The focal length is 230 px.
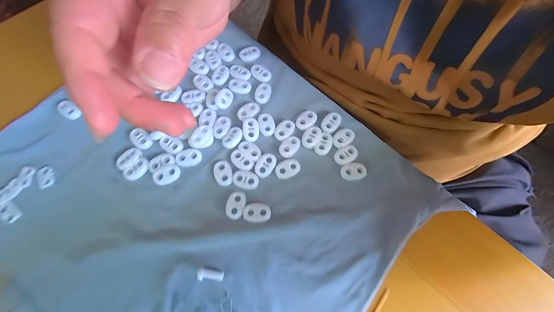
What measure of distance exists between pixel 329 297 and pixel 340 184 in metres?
0.087

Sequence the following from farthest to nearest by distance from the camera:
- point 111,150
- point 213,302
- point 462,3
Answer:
1. point 111,150
2. point 213,302
3. point 462,3

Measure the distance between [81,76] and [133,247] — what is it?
0.142 meters

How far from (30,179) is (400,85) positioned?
314 millimetres

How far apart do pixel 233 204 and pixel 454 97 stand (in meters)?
0.190

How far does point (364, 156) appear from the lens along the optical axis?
0.695ft

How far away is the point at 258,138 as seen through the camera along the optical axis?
21.6cm

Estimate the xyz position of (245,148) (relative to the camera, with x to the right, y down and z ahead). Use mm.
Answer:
(-28, -7, 210)

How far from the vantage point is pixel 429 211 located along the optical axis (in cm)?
19.4

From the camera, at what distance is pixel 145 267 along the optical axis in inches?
7.06

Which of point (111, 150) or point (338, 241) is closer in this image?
point (338, 241)

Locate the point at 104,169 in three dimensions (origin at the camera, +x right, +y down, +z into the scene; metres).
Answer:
(-0.150, 0.012, 0.205)

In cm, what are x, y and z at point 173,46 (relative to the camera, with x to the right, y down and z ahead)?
(-4.5, -4.8, 10.3)

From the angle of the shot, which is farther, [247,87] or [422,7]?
[247,87]

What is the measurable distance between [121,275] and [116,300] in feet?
0.054

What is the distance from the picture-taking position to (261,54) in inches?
9.78

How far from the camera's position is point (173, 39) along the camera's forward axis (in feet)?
0.336

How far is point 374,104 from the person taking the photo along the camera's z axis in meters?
0.219

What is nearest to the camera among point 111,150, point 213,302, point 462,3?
point 462,3

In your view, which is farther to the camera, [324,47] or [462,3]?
[324,47]

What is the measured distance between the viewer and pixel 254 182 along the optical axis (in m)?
0.200

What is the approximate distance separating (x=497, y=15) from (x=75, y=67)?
0.696 feet

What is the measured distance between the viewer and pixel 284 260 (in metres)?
0.183
